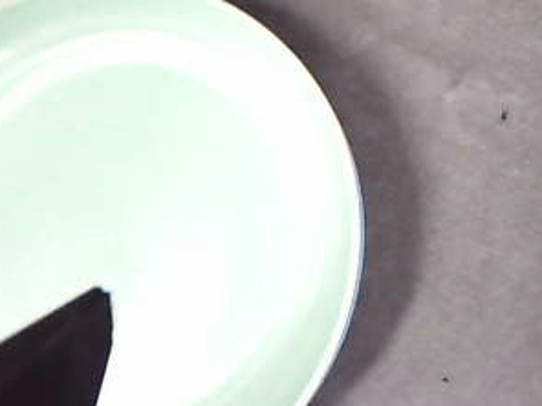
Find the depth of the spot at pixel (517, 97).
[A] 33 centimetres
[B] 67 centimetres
[A] 33 centimetres
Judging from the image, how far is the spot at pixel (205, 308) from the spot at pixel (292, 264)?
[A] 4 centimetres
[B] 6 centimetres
[A] 4 centimetres
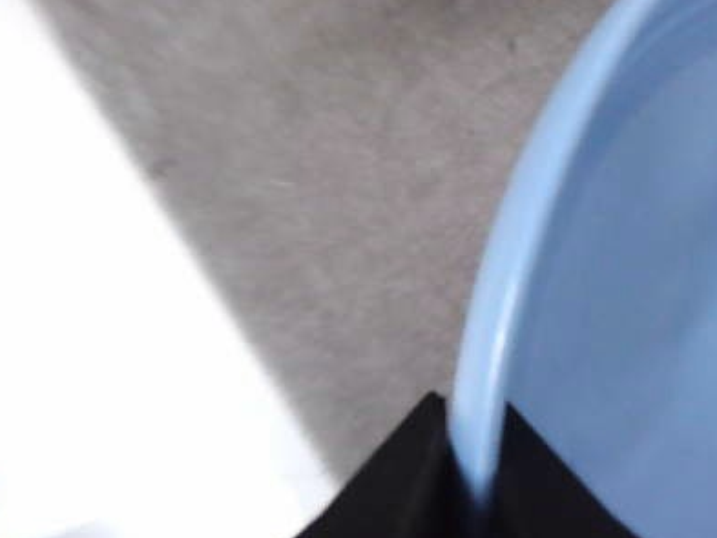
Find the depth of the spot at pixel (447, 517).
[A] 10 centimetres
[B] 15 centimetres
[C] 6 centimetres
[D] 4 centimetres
[A] 10 centimetres
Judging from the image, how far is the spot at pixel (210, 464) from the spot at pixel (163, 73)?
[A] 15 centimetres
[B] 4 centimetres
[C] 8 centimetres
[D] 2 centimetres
[A] 15 centimetres
